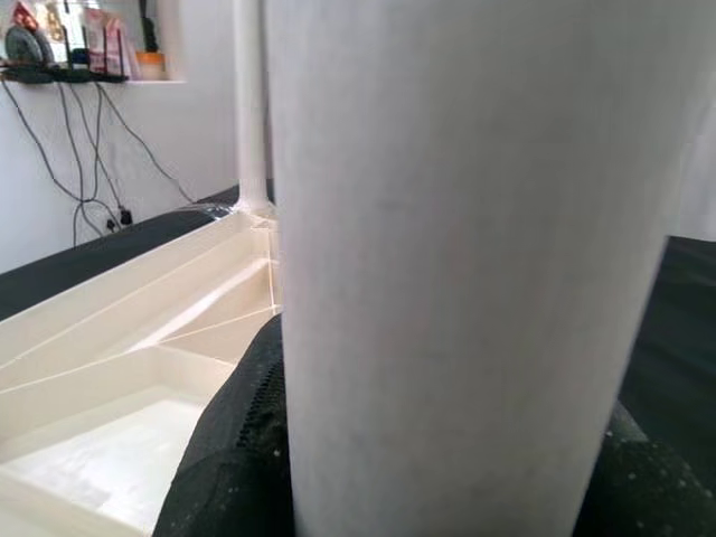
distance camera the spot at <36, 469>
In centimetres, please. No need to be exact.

~25 centimeters

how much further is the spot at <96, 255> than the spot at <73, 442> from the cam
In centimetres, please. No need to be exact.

~21 centimeters

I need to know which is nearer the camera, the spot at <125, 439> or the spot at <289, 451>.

The spot at <289, 451>

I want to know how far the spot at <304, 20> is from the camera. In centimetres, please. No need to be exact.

~5 centimeters

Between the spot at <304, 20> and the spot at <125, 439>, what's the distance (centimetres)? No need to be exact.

~29 centimeters

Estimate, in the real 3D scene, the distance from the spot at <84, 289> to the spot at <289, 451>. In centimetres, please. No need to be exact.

~37 centimeters

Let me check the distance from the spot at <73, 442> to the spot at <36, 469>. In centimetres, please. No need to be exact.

~2 centimeters

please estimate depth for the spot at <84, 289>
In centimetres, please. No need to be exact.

~37 centimeters

